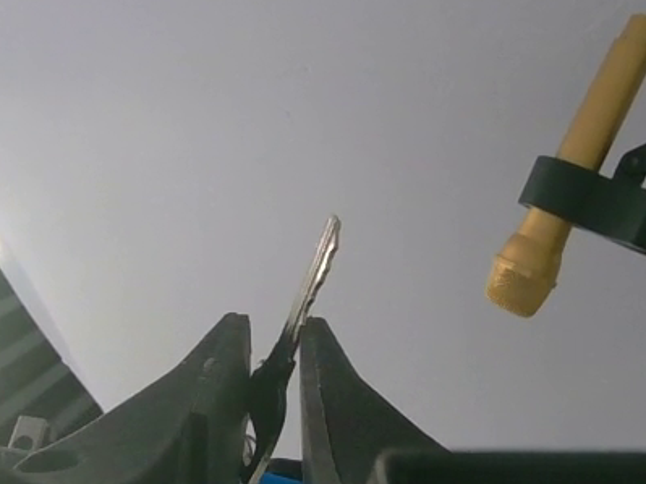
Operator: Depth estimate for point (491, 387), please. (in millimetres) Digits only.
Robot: 801
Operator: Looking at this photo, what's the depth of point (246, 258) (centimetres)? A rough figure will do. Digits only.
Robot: 81
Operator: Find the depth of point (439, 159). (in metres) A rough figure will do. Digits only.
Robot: 0.73
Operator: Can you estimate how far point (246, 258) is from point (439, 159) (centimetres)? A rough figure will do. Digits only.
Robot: 25
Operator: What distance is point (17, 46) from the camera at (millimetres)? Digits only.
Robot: 791
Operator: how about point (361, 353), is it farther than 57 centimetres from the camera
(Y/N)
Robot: Y.
